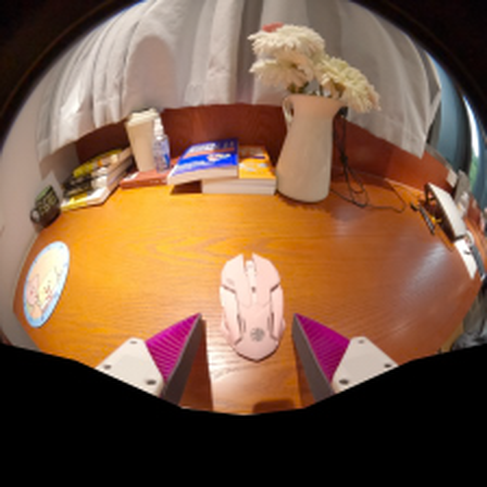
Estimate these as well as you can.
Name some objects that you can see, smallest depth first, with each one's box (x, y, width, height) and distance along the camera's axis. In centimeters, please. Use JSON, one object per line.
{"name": "pink computer mouse", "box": [220, 254, 65, 107], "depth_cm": 17.8}
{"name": "white paper cup", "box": [126, 109, 33, 63], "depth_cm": 32.5}
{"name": "white pitcher vase", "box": [276, 93, 68, 109], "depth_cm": 32.6}
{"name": "clear plastic bottle", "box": [152, 117, 18, 55], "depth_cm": 34.9}
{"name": "yellow book", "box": [72, 148, 58, 30], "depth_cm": 35.0}
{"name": "yellow book", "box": [202, 146, 74, 50], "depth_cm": 36.5}
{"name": "blue book", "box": [167, 137, 72, 48], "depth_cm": 37.8}
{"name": "red book", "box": [120, 170, 50, 19], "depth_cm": 39.2}

